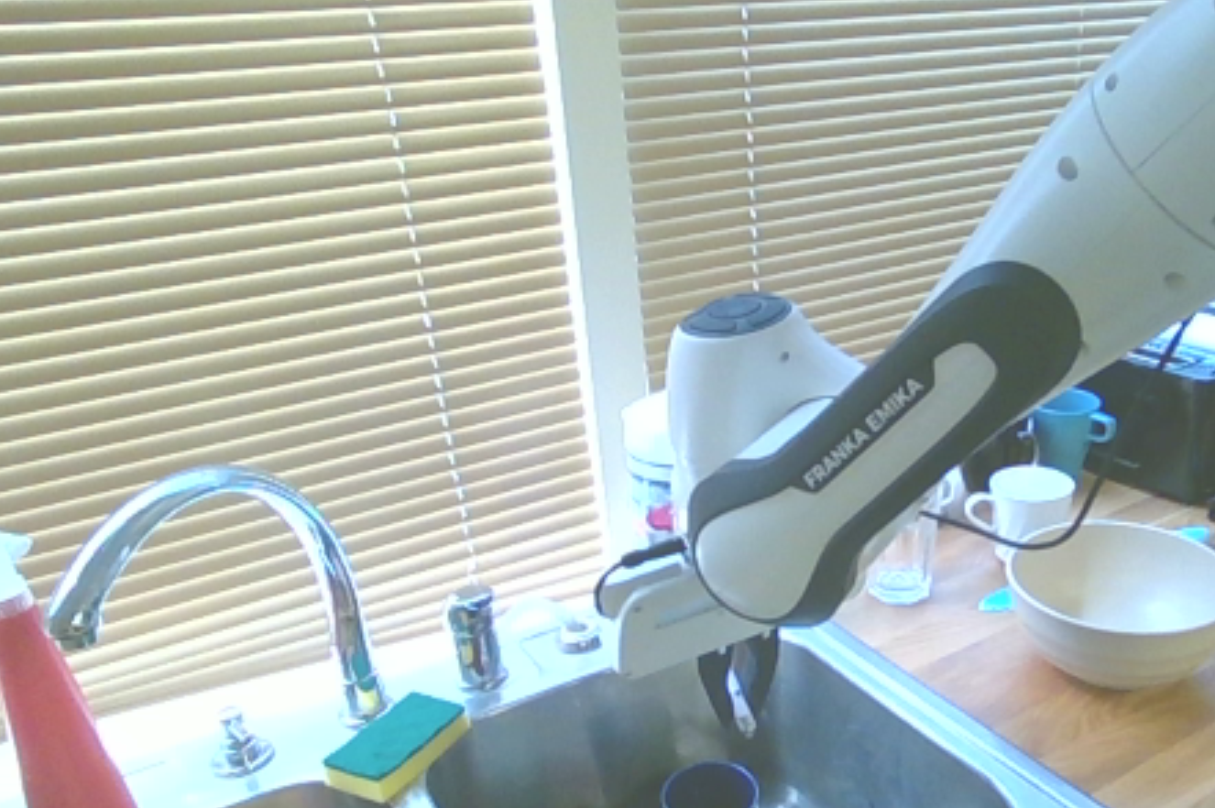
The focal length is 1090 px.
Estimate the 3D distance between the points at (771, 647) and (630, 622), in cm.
13.5
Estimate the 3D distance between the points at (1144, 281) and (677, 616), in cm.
39.9
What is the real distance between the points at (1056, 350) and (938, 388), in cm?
5.3
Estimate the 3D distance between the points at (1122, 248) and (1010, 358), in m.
0.061
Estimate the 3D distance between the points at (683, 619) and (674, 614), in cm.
0.8
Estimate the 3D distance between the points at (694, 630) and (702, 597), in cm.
2.6
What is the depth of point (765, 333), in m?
0.621
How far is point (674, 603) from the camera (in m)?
0.733
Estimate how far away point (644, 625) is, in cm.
72.7
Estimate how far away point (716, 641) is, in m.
0.778
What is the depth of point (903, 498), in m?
0.508
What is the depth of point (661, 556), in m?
0.720
